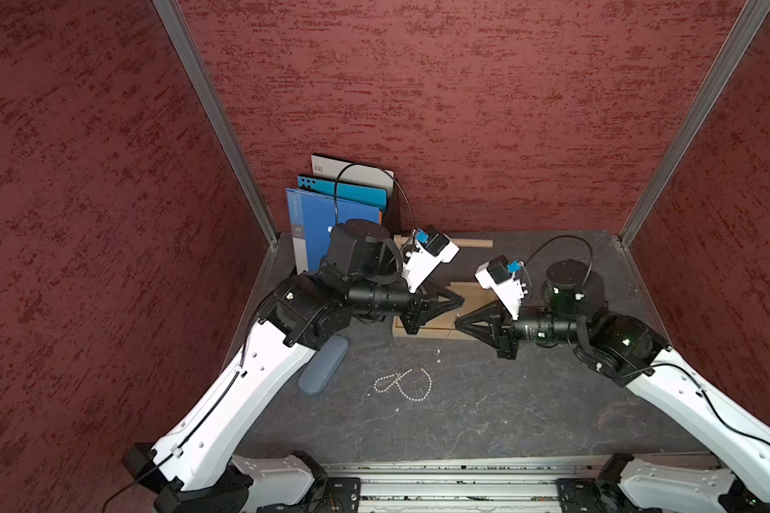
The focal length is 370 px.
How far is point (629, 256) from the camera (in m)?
1.252
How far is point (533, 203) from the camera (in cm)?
117.1
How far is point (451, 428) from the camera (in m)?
0.846
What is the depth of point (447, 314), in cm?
57.9
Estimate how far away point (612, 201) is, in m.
1.175
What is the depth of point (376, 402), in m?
0.882
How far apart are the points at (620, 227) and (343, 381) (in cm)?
100.8
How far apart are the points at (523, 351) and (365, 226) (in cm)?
65.6
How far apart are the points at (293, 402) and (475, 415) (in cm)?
43.3
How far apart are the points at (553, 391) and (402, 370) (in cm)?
37.9
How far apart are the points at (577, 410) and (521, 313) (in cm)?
46.9
